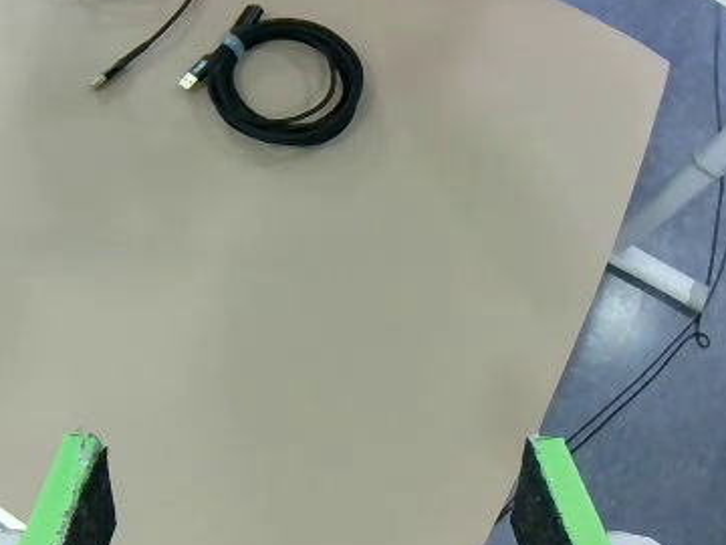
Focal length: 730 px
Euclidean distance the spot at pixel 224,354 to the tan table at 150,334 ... 5.6 cm
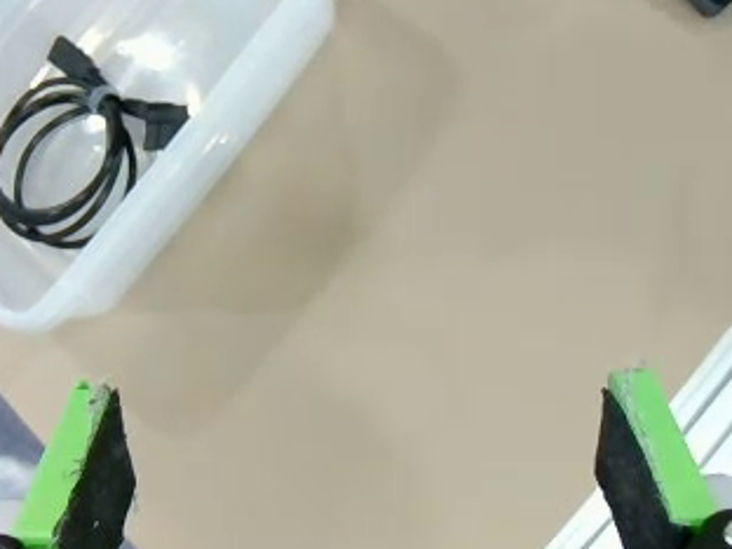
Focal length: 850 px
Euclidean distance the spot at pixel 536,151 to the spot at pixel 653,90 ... 9.5 cm
